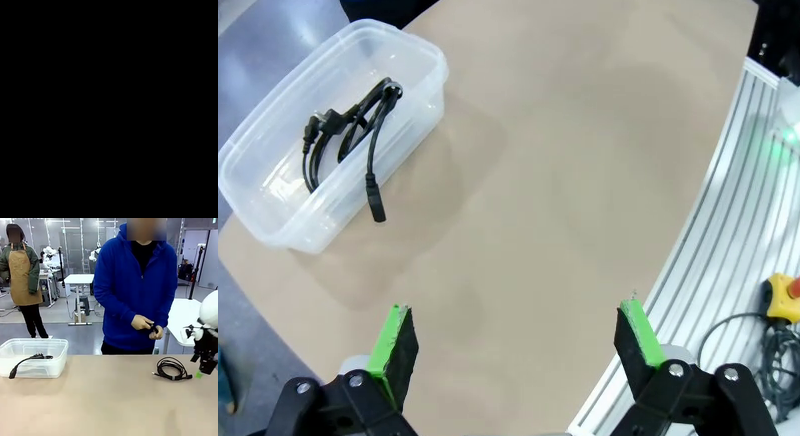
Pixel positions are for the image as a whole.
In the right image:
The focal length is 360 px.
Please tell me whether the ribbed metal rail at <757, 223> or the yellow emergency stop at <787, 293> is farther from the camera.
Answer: It would be the ribbed metal rail.
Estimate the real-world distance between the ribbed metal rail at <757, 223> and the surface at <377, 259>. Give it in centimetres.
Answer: Estimated: 69.9 centimetres.
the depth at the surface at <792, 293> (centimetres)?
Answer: The surface at <792, 293> sits about 48.9 centimetres away.
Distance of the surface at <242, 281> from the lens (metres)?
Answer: The depth is 0.444 metres.
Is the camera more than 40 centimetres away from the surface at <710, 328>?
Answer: yes
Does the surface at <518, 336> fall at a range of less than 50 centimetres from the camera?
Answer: yes
